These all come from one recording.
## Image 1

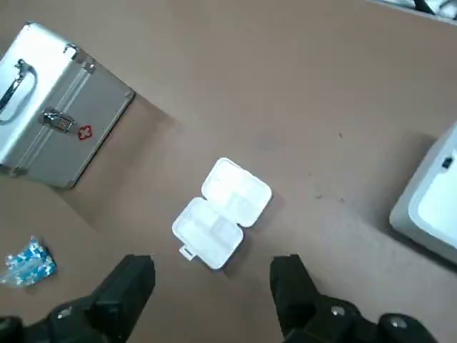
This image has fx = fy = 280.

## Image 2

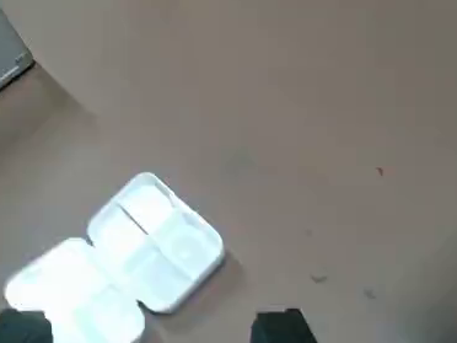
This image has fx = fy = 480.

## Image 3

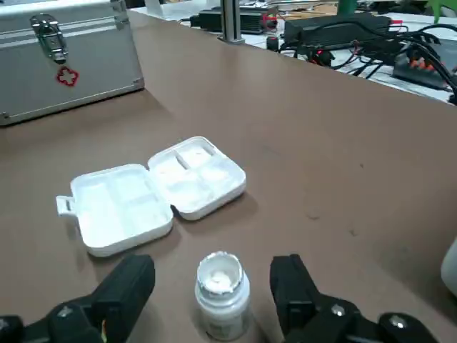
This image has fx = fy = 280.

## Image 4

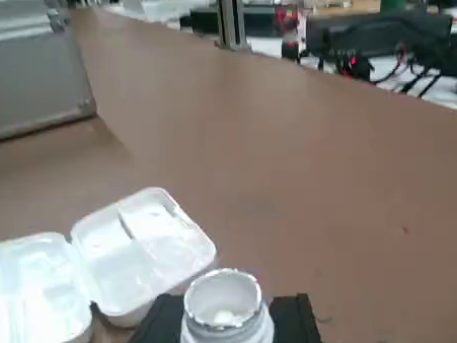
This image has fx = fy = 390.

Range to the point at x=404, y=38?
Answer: Approximately 65.6 centimeters.
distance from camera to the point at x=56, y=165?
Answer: Approximately 42.4 centimeters.
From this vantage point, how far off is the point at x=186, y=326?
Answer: Approximately 11.6 centimeters.
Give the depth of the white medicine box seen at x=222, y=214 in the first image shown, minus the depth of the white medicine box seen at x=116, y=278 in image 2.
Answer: 8.9 centimeters.
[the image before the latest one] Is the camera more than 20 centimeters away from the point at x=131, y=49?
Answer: Yes.
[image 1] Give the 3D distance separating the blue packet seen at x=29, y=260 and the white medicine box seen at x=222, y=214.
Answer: Approximately 40.0 centimeters.
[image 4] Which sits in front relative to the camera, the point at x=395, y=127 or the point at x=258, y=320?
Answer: The point at x=258, y=320.
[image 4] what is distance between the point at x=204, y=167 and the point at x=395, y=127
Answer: Approximately 21.4 centimeters.
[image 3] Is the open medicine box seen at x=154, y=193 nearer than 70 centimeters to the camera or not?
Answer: Yes.
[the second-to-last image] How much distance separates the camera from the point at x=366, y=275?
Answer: Approximately 20.6 centimeters.
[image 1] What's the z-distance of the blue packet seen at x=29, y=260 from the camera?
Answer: Approximately 53.1 centimeters.
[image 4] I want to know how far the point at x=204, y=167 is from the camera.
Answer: Approximately 38.5 centimeters.
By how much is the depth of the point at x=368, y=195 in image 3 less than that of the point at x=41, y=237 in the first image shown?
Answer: 30.2 centimeters.
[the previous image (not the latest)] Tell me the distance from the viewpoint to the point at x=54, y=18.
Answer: Approximately 40.3 centimeters.
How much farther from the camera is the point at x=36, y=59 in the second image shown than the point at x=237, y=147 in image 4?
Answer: 15.3 centimeters.
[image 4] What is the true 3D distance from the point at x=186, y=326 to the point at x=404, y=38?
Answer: Approximately 68.2 centimeters.
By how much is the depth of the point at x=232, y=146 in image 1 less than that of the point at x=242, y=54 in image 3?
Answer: 19.2 centimeters.
